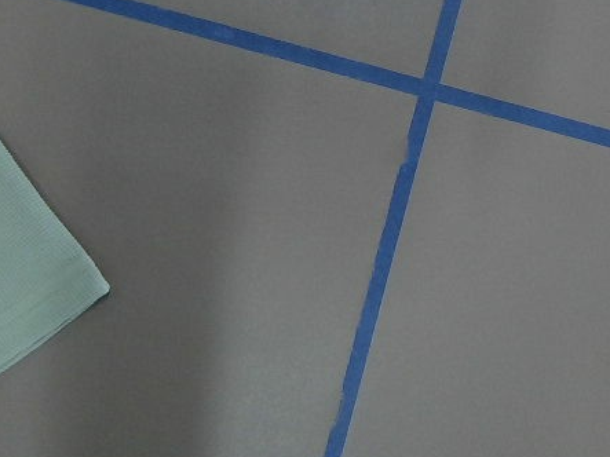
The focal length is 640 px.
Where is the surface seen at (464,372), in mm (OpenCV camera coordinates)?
(94, 84, 372)

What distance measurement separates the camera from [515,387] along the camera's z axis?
1.225 feet

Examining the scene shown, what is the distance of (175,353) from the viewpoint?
1.216ft

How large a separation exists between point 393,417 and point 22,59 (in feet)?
0.952

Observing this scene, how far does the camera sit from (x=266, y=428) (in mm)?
375

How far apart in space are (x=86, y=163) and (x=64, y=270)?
0.061 m

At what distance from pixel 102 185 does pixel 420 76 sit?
18.9cm

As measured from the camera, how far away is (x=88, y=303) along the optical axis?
36.8 centimetres

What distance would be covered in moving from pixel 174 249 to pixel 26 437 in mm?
134

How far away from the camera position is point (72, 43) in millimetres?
356

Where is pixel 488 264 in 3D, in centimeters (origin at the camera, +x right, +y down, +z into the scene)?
(10.7, 2.1, 36.7)

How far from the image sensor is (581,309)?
0.370 meters

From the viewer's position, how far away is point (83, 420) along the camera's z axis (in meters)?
0.373

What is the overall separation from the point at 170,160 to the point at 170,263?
0.058 metres

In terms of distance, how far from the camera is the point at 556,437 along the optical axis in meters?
0.376

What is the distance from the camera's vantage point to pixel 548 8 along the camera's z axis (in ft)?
1.163

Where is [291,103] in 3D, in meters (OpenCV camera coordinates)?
(-0.008, -0.071, 0.359)

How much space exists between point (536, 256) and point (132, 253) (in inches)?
9.13
